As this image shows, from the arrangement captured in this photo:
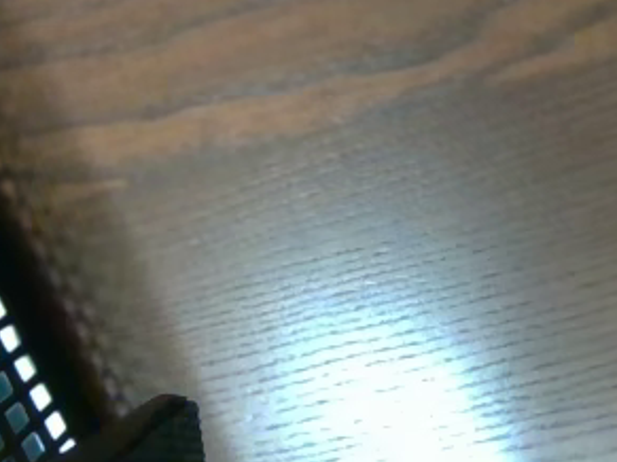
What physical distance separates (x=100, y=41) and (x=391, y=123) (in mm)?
108

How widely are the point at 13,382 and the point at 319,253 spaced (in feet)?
0.383

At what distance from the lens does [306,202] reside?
10.16 inches

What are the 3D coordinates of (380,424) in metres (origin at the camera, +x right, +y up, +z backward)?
(0.030, -0.077, -0.276)

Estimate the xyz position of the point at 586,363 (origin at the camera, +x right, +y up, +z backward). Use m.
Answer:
(0.105, -0.051, -0.250)

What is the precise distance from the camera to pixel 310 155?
25.3 cm

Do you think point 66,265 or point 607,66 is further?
point 66,265

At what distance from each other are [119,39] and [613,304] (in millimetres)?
204

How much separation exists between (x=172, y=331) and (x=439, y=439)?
11.4cm

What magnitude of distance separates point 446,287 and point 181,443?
0.173m

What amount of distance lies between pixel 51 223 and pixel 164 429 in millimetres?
212

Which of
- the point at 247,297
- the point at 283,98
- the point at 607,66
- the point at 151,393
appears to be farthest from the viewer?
the point at 151,393

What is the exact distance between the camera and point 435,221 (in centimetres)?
24.9

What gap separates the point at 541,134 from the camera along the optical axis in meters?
0.231

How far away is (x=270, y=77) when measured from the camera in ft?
0.817

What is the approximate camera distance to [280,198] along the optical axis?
0.853 feet

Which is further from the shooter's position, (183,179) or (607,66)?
(183,179)

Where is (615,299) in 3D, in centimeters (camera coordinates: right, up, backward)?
(11.3, -2.6, -24.1)

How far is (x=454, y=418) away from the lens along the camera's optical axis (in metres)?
0.268

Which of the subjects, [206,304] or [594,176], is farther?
[206,304]

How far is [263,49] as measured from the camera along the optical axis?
0.809 ft

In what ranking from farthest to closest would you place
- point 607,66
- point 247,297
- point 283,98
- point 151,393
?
1. point 151,393
2. point 247,297
3. point 283,98
4. point 607,66

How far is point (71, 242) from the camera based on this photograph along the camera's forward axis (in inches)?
11.20
